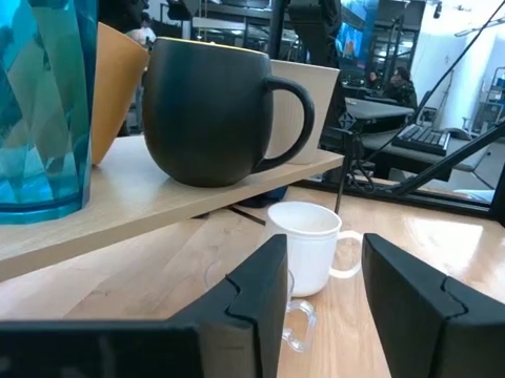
Suppose a person claims the teal tumbler at (24, 38) is closer to the lens than the handle at (277, 83). Is that person wrong or right?
A. right
B. wrong
A
Pick the item nearer the photo's left edge: the teal tumbler at (24, 38) or the black mug at (211, 83)?
A. the teal tumbler
B. the black mug
A
If the teal tumbler at (24, 38) were moved to exactly where the handle at (277, 83) is, would it look bigger in the photo?
A. yes
B. no
B
To slide the handle at (277, 83) toward the teal tumbler at (24, 38), which way should I push it, left or right, from the camera's view?
A. right
B. left
B
If the gripper moved sideways into the black mug at (211, 83), which side of the gripper, left or right, would trail behind the contact, as the camera sees it?
A. left
B. right
B
